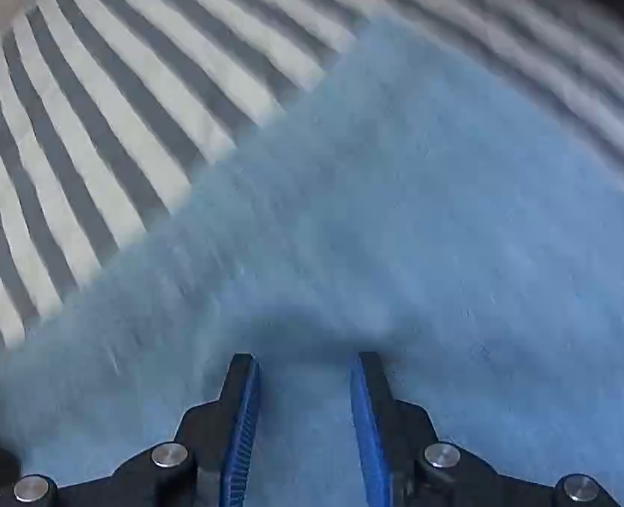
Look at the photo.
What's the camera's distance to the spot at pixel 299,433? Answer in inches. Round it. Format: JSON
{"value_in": 5}
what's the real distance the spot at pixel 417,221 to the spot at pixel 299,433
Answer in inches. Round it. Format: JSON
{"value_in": 3}
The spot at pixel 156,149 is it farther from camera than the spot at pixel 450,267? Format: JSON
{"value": true}
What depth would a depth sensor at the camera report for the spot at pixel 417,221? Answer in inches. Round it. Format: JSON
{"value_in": 5}
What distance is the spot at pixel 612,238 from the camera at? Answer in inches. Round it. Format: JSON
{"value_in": 5}
